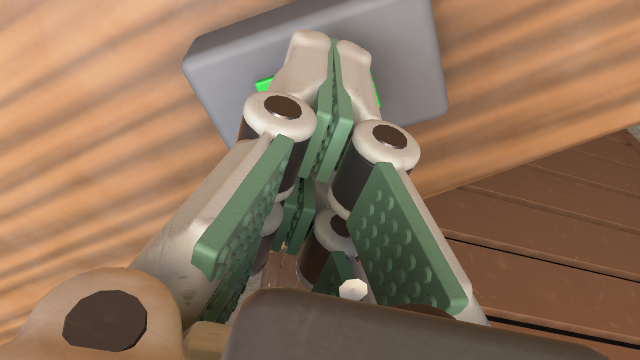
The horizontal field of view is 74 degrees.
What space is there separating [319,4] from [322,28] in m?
0.012

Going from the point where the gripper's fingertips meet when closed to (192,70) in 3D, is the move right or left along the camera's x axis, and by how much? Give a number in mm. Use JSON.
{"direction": "left", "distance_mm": 47}

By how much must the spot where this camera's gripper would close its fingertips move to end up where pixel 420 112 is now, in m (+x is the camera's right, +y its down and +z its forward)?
(0.046, -0.013, 0.046)

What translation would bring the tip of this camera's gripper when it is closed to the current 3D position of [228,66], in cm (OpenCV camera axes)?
(-3.2, -2.9, 3.3)

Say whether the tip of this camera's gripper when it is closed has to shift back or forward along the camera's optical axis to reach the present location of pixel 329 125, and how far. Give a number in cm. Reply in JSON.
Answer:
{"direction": "back", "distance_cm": 3.4}

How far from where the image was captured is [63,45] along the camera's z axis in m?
0.194

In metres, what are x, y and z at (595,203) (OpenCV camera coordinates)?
(0.329, 0.028, 0.512)

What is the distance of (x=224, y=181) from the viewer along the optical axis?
71 millimetres

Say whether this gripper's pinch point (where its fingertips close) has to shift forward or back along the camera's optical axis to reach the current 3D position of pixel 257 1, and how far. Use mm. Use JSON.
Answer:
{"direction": "forward", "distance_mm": 46}

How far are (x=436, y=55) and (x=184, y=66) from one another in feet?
0.324

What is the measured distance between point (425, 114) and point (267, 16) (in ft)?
0.251

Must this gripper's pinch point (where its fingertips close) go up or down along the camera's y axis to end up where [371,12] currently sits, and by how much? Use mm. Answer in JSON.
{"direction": "up", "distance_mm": 45}

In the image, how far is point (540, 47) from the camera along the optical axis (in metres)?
0.193

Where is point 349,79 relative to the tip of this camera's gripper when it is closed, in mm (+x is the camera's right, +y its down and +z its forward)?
(11, -11, -24)

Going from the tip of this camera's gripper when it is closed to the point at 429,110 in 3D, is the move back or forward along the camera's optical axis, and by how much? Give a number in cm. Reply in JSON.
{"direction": "forward", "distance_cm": 4.5}

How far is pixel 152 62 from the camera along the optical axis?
0.654ft

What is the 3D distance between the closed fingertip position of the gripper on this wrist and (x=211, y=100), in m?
0.062

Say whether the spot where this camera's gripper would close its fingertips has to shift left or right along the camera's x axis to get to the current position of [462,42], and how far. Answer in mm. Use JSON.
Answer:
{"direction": "right", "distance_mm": 67}

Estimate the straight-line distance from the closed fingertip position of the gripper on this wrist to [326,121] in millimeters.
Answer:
38

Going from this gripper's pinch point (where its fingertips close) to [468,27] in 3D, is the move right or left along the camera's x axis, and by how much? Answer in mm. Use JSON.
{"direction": "right", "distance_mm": 68}
